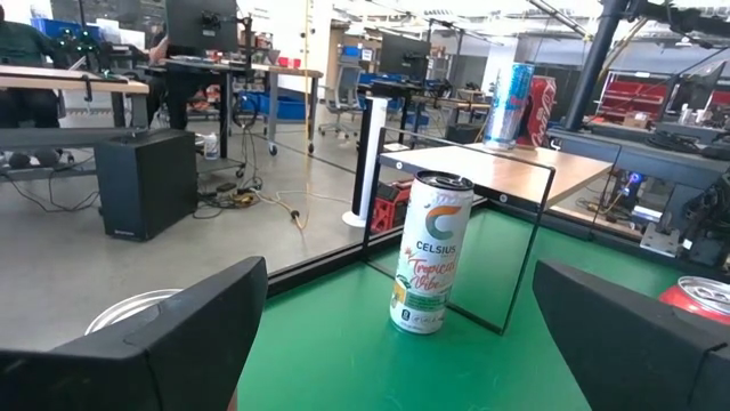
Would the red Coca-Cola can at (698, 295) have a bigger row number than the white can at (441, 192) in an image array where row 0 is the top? Yes.
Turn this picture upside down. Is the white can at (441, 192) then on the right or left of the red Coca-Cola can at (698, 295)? Right.
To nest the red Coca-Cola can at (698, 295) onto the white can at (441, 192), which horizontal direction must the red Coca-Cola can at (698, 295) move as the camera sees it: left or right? Left.
